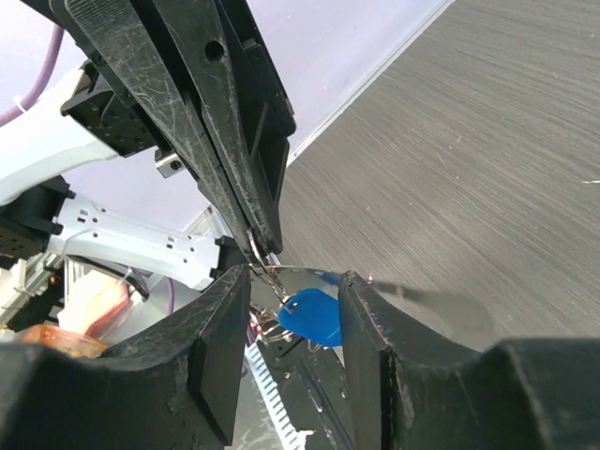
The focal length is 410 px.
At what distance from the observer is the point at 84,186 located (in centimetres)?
74.4

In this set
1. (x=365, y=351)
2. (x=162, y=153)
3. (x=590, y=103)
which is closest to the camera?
(x=365, y=351)

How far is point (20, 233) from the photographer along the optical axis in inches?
16.46

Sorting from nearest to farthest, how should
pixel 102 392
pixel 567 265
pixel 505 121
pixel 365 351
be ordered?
pixel 102 392 < pixel 365 351 < pixel 567 265 < pixel 505 121

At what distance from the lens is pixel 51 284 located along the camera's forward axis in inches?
49.08

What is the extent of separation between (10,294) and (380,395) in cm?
149.6

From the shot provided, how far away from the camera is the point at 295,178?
2.529 ft

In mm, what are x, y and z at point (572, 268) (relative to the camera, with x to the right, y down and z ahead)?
(295, 47, 434)

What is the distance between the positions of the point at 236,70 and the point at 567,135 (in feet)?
1.599

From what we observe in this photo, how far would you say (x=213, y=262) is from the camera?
0.534m

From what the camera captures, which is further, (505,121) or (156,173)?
(156,173)

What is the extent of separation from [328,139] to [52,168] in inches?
19.83

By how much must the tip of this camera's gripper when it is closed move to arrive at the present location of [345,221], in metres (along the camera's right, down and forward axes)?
(0.075, -0.025, 0.500)

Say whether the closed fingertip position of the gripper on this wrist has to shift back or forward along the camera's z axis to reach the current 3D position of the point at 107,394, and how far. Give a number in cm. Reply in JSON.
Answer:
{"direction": "back", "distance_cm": 10.3}

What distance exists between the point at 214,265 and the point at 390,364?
1.586ft

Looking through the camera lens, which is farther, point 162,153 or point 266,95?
point 162,153

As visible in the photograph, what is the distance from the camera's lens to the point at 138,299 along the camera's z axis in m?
0.884

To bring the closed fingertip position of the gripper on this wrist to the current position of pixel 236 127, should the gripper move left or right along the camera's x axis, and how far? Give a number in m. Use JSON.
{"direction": "left", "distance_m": 0.022}

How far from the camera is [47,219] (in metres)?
0.445

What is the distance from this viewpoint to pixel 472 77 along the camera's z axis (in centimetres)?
63.7

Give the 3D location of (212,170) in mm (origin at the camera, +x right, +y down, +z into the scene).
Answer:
(-34, -21, 158)

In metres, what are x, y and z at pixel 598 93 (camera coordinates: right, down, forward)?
(0.377, -0.166, 0.507)

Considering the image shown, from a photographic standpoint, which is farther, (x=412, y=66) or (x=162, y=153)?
(x=412, y=66)

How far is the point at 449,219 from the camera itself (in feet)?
1.790

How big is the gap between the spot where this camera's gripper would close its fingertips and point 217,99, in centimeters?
7.5

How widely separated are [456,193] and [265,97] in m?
0.429

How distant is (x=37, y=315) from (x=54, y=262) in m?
0.240
